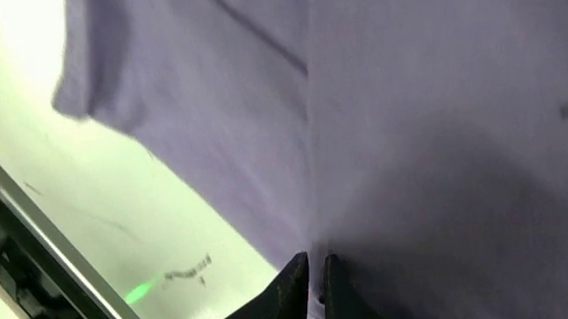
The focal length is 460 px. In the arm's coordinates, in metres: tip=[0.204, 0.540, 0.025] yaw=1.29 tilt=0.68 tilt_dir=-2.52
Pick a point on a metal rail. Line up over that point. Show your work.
Metal rail: pixel (21, 236)
Spot straight below the gripper: (315, 262)
Error right in the picture: about -0.215 m
Error up in the picture: about -0.058 m (measured parallel to the ground, though from here the point appears above the landing spot)
Picture right, in the arm's axes = (cos(yaw), sin(yaw)) = (cos(1.29), sin(1.29)) = (0.277, 0.961)
Picture up, in the arm's axes = (-sin(yaw), cos(yaw)) = (-0.961, 0.277)
Move = error right * picture right + error up * picture up = -0.215 * (0.277, 0.961) + (-0.058) * (-0.961, 0.277) = (-0.004, -0.223) m
New position = tip + move = (0.204, 0.540) + (-0.004, -0.223) = (0.200, 0.317) m
Length of the move = sqrt((-0.004)^2 + (-0.223)^2) = 0.223 m
Lined up before the move (within 0.02 m)? 0.223 >= 0.02, so no
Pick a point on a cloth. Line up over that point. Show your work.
Cloth: pixel (475, 104)
Spot straight below the gripper: (315, 262)
Error right in the picture: about 0.044 m
Error up in the picture: about 0.057 m
Picture right, in the arm's axes = (cos(yaw), sin(yaw)) = (cos(1.29), sin(1.29)) = (0.277, 0.961)
Picture up, in the arm's axes = (-sin(yaw), cos(yaw)) = (-0.961, 0.277)
Move = error right * picture right + error up * picture up = 0.044 * (0.277, 0.961) + 0.057 * (-0.961, 0.277) = (-0.043, 0.058) m
New position = tip + move = (0.204, 0.540) + (-0.043, 0.058) = (0.161, 0.598) m
Length of the move = sqrt((-0.043)^2 + 0.058^2) = 0.072 m
Lined up before the move (within 0.02 m)? 0.072 >= 0.02, so no
